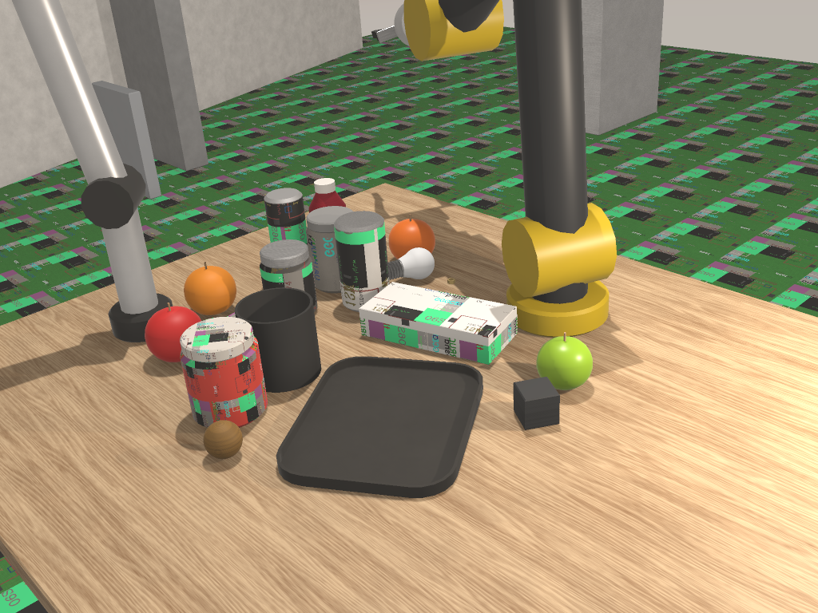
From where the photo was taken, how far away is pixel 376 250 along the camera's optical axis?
1.15 meters

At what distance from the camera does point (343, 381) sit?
103.1cm

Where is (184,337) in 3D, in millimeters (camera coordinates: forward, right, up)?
(946, -238, -33)

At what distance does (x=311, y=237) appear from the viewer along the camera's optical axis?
121.0cm

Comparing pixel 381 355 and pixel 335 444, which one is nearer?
pixel 335 444

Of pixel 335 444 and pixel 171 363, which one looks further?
pixel 171 363

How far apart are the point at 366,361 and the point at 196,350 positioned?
220mm

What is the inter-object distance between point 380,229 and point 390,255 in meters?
0.20

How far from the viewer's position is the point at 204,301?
3.848 feet

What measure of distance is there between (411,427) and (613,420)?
0.695 feet

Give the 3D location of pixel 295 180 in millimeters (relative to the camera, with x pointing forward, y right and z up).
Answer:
(3826, -490, 541)

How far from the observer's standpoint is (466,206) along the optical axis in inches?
135.02

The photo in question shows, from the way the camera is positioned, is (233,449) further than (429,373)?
No

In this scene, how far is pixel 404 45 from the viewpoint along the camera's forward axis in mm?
6219

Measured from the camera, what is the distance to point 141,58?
395.8 centimetres

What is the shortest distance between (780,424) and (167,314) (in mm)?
700

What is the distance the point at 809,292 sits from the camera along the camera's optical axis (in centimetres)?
263.2
